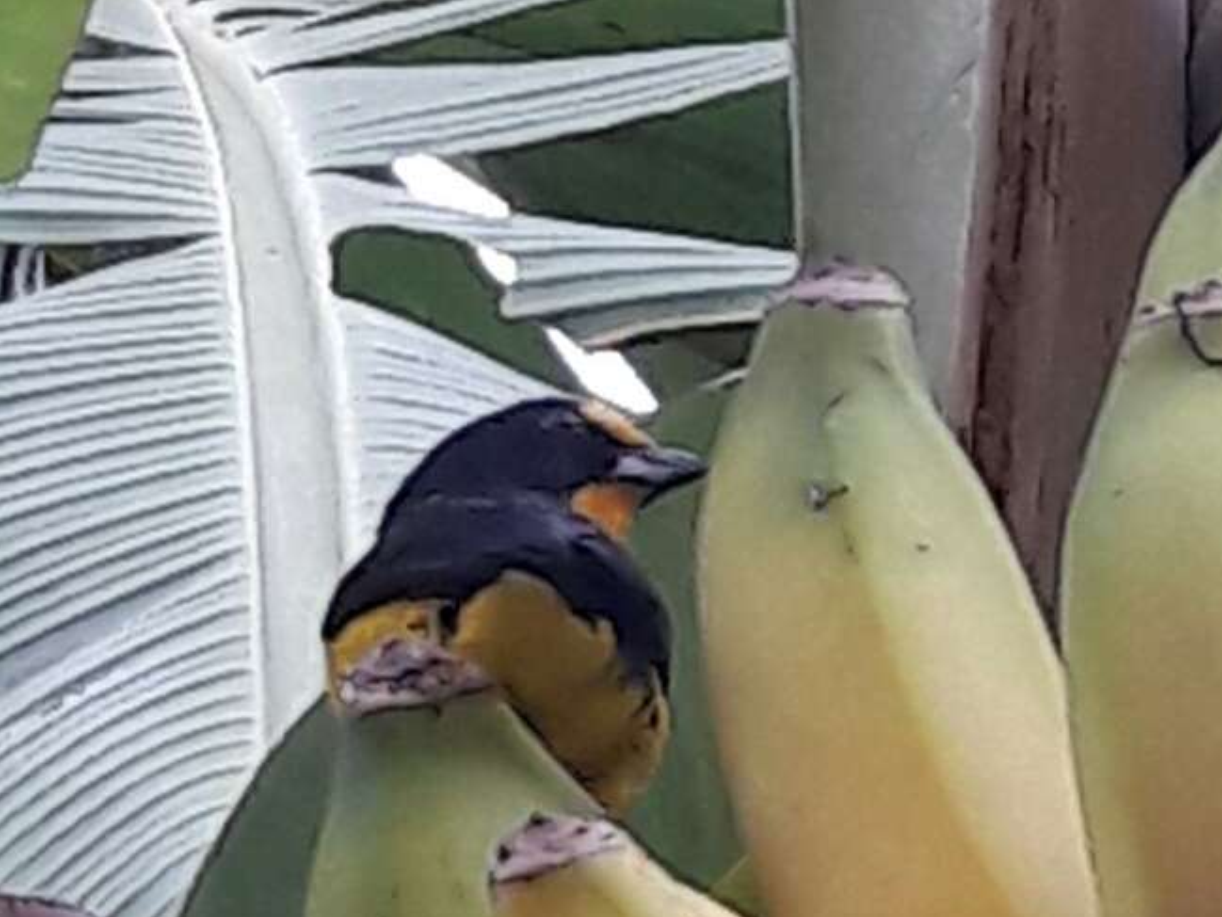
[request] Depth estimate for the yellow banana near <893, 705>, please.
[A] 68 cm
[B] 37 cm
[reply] A
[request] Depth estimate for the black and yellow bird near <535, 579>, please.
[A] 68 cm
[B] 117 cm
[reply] A
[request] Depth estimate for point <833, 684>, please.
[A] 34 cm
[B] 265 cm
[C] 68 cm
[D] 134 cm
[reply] C
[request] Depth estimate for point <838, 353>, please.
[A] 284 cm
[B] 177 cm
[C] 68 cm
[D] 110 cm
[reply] C
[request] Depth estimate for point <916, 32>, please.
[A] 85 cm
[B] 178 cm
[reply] A
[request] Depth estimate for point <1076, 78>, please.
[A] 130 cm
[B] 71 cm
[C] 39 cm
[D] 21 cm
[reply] B
